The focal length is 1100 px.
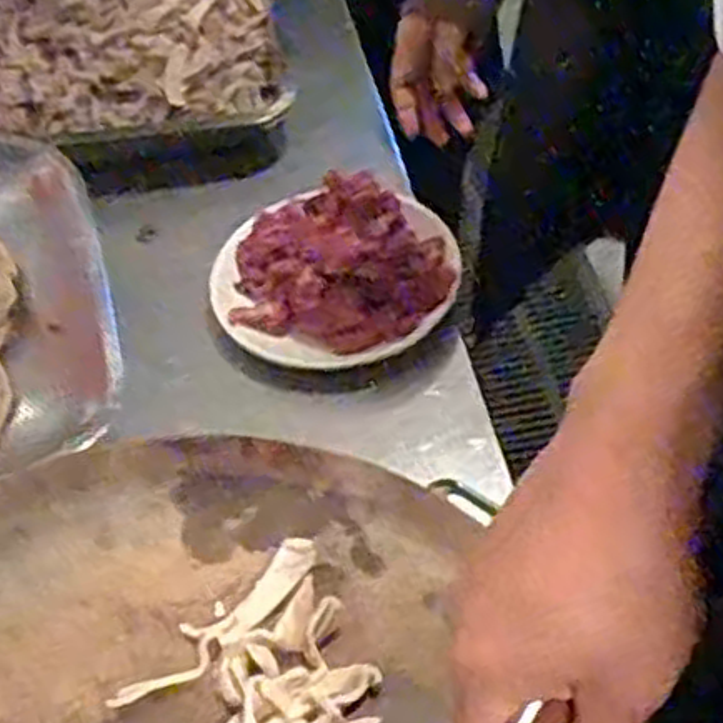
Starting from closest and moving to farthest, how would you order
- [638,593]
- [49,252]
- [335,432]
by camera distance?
[638,593] → [335,432] → [49,252]

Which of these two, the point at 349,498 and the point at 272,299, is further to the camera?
the point at 272,299

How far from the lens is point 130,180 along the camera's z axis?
799 mm

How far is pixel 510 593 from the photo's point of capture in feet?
1.087

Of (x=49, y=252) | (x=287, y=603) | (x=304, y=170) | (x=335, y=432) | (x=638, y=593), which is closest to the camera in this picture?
(x=638, y=593)

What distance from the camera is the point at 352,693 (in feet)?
1.568

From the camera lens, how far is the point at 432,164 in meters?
0.857

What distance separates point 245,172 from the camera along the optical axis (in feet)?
2.713

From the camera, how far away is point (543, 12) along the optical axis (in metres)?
0.819

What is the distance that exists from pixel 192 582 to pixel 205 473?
6.2 centimetres

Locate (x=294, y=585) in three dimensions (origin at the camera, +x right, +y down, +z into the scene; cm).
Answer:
(-3.2, 10.5, 51.2)

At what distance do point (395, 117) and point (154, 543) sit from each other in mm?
421

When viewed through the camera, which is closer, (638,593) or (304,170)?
(638,593)

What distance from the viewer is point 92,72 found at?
0.826m

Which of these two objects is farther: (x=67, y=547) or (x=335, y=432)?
(x=335, y=432)

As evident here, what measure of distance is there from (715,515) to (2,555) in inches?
14.09

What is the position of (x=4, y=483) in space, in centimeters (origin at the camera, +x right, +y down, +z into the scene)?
(-18.6, 6.4, 56.4)

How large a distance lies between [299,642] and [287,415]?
0.672 feet

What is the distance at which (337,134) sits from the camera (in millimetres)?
827

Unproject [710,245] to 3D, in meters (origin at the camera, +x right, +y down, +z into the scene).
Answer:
(0.105, -0.035, 0.335)

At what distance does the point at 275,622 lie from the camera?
1.644ft

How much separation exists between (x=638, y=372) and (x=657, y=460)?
0.097 feet

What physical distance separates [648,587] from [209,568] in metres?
0.258
